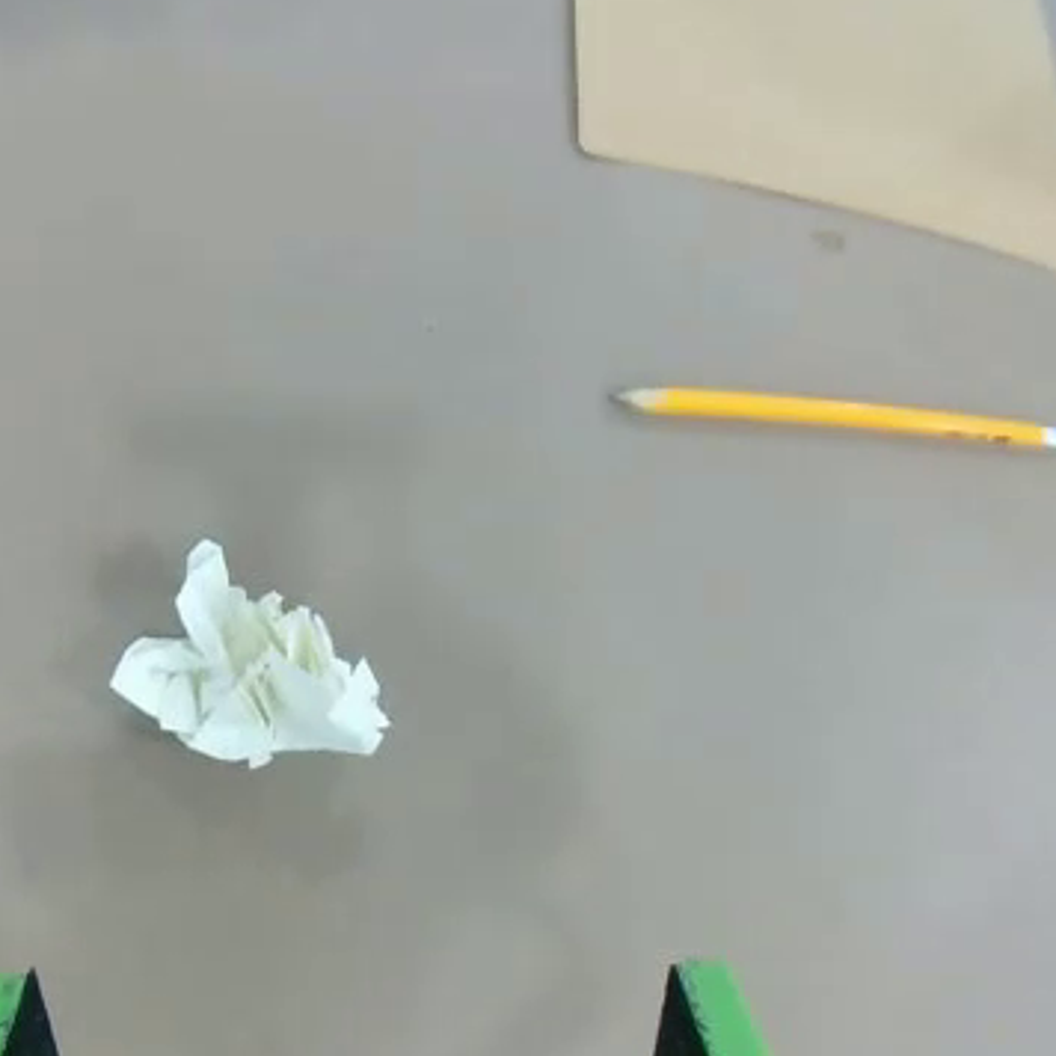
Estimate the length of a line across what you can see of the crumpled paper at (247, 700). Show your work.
Actual span: about 4.5 cm
Endpoints: (207, 758), (309, 612)
Span in pixels = sqrt((309 - 207)^2 + (758 - 612)^2) = 178 px
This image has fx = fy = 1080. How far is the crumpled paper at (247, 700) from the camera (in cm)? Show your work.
Distance = focal length * actual span / span in pixels = 1080 * 4.5 / 178 = 27.3 cm
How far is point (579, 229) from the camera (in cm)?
29.6
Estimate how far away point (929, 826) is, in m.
0.329
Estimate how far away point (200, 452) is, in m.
0.285
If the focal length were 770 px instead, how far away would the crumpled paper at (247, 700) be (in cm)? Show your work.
Distance = focal length * actual span / span in pixels = 770 * 4.5 / 178 = 19.5 cm
